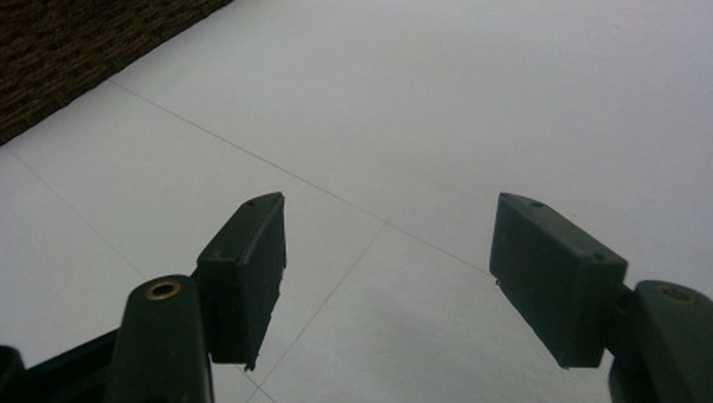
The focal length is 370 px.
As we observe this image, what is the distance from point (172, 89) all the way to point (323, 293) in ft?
0.736

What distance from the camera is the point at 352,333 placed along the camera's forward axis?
0.154m

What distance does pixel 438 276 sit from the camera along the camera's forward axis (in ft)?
0.532

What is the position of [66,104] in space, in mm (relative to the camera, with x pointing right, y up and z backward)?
(-240, 80, -300)

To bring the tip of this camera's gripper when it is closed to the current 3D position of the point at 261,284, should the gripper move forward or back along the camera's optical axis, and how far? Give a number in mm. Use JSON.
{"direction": "back", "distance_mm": 35}

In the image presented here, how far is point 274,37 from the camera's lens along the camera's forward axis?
314mm

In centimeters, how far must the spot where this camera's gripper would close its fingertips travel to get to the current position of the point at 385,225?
7.1

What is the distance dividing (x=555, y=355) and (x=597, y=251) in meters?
0.024

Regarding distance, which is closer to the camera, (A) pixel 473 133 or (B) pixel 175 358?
(B) pixel 175 358

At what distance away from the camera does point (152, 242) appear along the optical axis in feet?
0.659

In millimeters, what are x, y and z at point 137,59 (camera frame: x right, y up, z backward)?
(-198, 128, -329)

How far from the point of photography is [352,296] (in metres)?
0.164

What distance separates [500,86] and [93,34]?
320mm

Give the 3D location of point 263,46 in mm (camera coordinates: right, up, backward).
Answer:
(-78, 131, -309)

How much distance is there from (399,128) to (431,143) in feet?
0.077

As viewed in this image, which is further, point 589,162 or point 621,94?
point 621,94

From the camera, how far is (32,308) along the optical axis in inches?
7.42

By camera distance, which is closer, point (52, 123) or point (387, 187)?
point (387, 187)

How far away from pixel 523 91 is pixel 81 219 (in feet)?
0.925

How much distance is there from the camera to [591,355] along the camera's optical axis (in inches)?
2.83

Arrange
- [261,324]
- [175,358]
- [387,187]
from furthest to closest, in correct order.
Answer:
1. [387,187]
2. [261,324]
3. [175,358]

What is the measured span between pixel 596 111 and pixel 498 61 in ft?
0.235

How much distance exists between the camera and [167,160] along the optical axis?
0.241 meters

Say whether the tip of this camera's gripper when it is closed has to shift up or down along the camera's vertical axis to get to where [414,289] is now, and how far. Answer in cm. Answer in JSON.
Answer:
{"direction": "down", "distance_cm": 3.3}

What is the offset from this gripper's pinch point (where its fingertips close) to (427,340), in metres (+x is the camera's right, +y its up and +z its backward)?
(0.020, -0.050, -0.034)

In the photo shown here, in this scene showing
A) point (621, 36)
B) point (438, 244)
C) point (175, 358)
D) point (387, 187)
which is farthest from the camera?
point (621, 36)

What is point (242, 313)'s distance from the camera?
6.9cm
